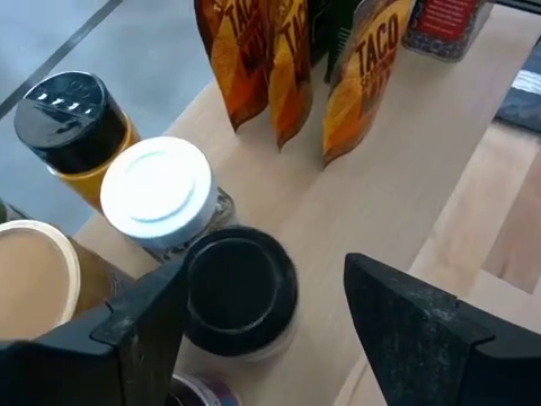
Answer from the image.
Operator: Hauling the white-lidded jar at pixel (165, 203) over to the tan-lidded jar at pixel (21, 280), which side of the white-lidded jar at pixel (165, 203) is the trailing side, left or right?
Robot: right
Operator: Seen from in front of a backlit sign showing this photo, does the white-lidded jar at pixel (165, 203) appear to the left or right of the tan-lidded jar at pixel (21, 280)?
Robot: right
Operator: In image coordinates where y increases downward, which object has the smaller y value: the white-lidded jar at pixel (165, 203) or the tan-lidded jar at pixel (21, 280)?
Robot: the white-lidded jar
